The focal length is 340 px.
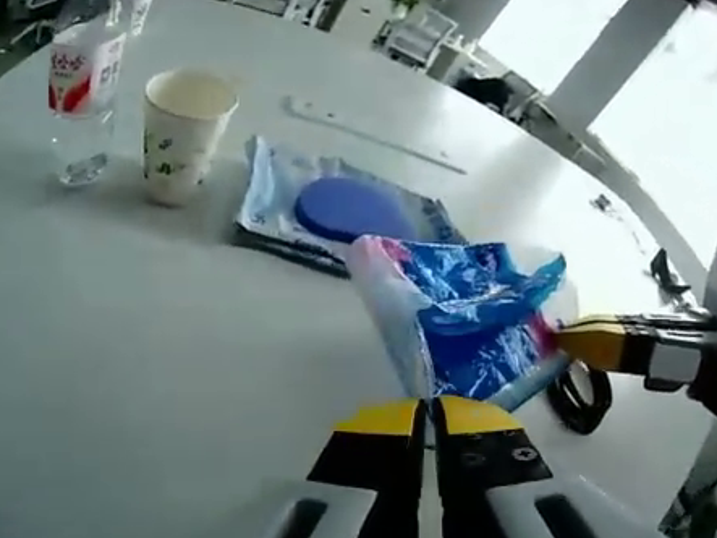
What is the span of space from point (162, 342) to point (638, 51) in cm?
328.0

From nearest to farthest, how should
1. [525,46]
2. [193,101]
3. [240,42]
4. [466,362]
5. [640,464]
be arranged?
[466,362]
[193,101]
[640,464]
[240,42]
[525,46]

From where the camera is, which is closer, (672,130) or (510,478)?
(510,478)

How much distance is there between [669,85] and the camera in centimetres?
145.9

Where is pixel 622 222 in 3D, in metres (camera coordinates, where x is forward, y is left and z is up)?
(0.994, -0.974, 0.165)

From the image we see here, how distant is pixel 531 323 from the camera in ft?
0.58

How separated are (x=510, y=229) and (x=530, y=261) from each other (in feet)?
0.21

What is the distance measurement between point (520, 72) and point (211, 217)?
150.51 inches

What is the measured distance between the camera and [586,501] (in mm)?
45

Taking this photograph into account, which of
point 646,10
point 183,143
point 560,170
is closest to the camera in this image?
point 183,143

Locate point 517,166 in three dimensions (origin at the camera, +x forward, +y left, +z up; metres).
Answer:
(0.693, -0.355, 0.234)

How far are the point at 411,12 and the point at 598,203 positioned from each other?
261.3 cm

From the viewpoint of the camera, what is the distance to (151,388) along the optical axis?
149mm

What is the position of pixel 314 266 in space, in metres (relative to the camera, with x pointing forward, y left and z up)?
(0.254, 0.033, 0.002)

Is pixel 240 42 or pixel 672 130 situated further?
pixel 672 130

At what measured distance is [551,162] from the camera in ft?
3.08

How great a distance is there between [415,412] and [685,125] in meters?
2.73

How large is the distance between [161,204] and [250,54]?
0.39 metres

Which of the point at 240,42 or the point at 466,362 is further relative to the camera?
the point at 240,42

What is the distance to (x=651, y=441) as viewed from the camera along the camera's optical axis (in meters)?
0.27

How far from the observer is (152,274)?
0.622ft

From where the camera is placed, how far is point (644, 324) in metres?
0.16

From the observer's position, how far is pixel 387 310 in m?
0.15
